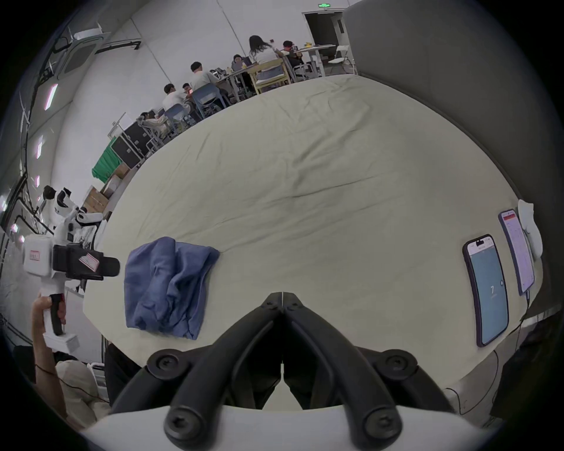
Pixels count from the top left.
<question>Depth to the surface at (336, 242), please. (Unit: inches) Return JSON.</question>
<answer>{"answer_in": 9.1}</answer>
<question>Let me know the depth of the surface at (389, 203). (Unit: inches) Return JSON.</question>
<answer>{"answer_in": 9.2}</answer>
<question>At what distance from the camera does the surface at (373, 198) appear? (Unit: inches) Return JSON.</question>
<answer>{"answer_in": 9.7}</answer>
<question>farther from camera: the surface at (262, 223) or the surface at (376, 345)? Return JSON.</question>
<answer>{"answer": "surface at (262, 223)"}</answer>
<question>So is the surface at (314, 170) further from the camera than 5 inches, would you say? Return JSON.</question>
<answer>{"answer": true}</answer>
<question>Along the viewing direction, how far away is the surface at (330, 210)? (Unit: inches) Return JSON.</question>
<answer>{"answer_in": 10.4}</answer>
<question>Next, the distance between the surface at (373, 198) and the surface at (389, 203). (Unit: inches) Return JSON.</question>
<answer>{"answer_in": 1.1}</answer>
